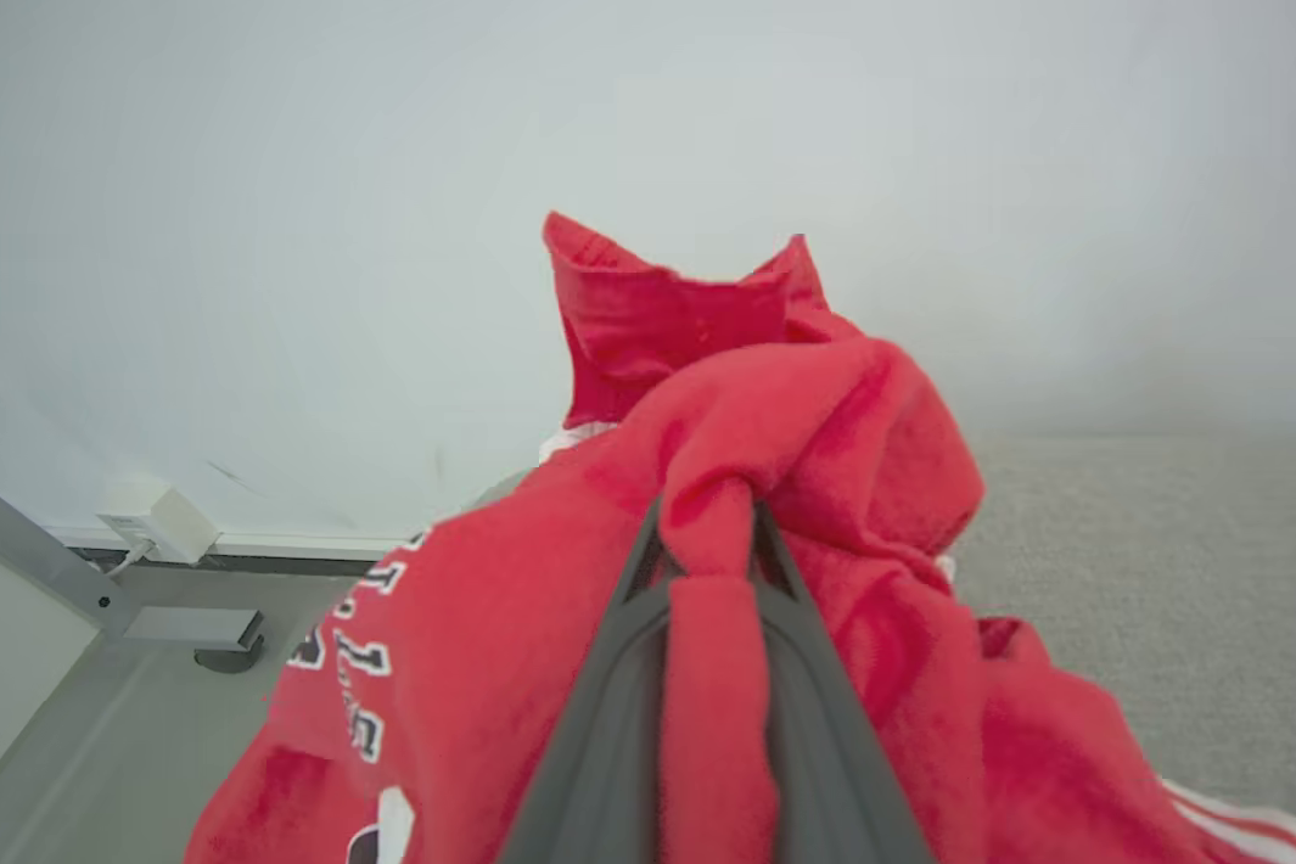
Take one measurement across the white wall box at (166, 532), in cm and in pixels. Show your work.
True span: about 13.4 cm
Endpoints: (114, 485), (199, 562)
Apparent span = sqrt((199 - 114)^2 + (562 - 485)^2) = 115 px
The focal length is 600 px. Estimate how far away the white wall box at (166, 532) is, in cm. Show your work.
Distance from the camera = focal length * true span / apparent span = 600 * 13.4 / 115 = 69.9 cm
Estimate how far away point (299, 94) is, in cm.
36.6
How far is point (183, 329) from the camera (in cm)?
52.3
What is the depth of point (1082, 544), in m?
0.207
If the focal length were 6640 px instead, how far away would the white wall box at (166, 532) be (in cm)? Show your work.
Distance from the camera = focal length * true span / apparent span = 6640 * 13.4 / 115 = 773.7 cm
